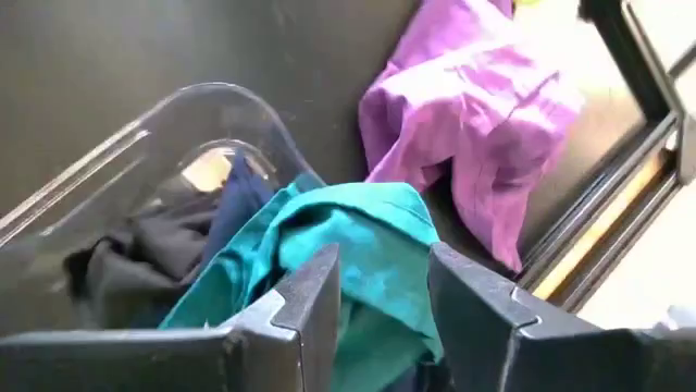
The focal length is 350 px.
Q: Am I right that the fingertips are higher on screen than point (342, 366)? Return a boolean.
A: True.
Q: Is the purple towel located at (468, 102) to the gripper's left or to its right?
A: Right for the purple towel located at (468, 102).
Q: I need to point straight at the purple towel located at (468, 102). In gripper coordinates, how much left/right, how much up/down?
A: Shift 6.8 centimetres right and 3.1 centimetres up.
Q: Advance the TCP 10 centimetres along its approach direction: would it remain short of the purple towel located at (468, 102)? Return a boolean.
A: true
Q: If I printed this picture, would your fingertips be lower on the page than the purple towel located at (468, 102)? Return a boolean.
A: True.
